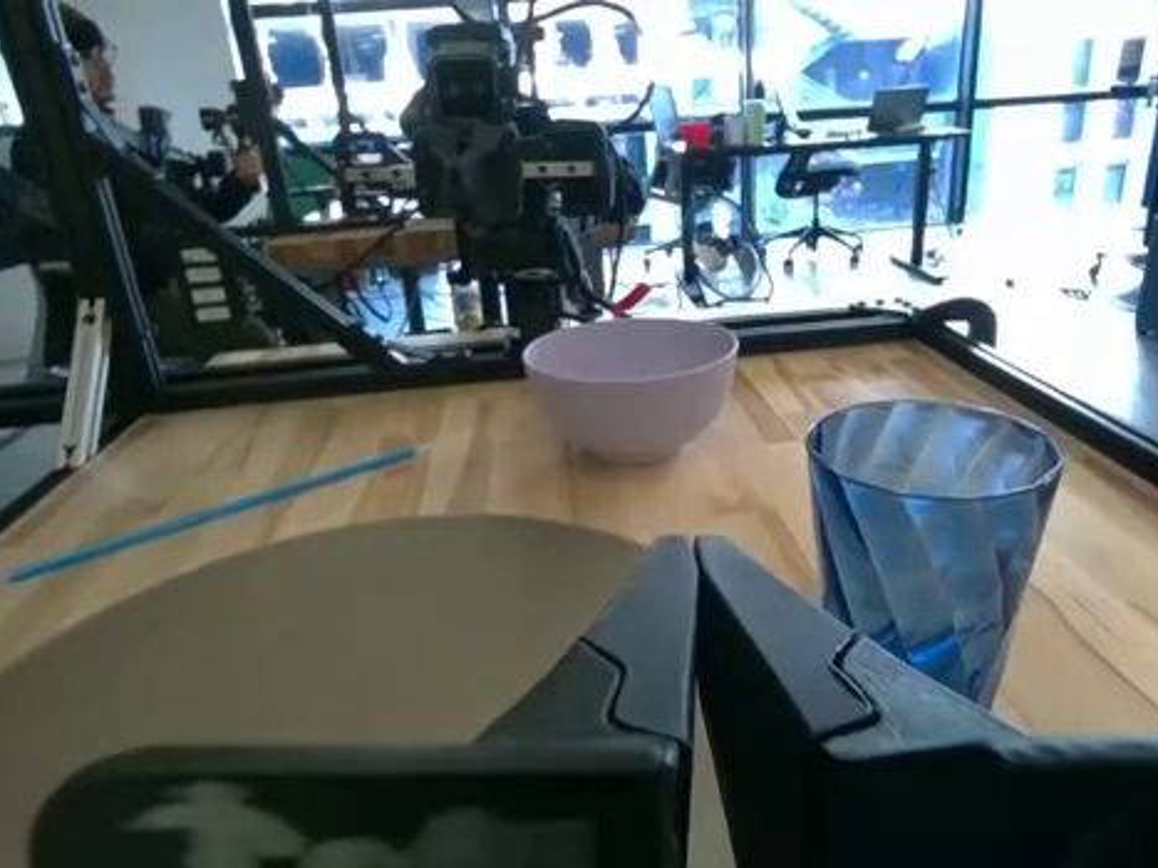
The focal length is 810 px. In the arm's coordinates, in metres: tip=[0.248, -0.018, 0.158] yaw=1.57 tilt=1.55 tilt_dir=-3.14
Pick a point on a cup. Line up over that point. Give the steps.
Cup: pixel (936, 472)
Spot straight below the gripper: below the image
Error right in the image: about 0.100 m
Error up in the image: about 0.193 m
Image right, in the arm's axes = (cos(yaw), sin(yaw)) = (cos(1.57), sin(1.57)) = (0.001, 1.000)
Image up, in the arm's axes = (-sin(yaw), cos(yaw)) = (-1.000, 0.001)
Move = error right * image right + error up * image up = 0.100 * (0.001, 1.000) + 0.193 * (-1.000, 0.001) = (-0.193, 0.100) m
New position = tip + move = (0.248, -0.018) + (-0.193, 0.100) = (0.055, 0.082) m
Distance to move = sqrt((-0.193)^2 + 0.100^2) = 0.217 m
Lined up already (within 0.02 m)? 0.217 >= 0.02, so no
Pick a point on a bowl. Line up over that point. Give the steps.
Bowl: pixel (611, 412)
Spot straight below the gripper: below the image
Error right in the image: about -0.035 m
Error up in the image: about 0.383 m
Image right, in the arm's axes = (cos(yaw), sin(yaw)) = (cos(1.57), sin(1.57)) = (0.001, 1.000)
Image up, in the arm's axes = (-sin(yaw), cos(yaw)) = (-1.000, 0.001)
Move = error right * image right + error up * image up = -0.035 * (0.001, 1.000) + 0.383 * (-1.000, 0.001) = (-0.383, -0.035) m
New position = tip + move = (0.248, -0.018) + (-0.383, -0.035) = (-0.135, -0.053) m
Distance to move = sqrt((-0.383)^2 + (-0.035)^2) = 0.385 m
Lined up already (within 0.02 m)? 0.385 >= 0.02, so no
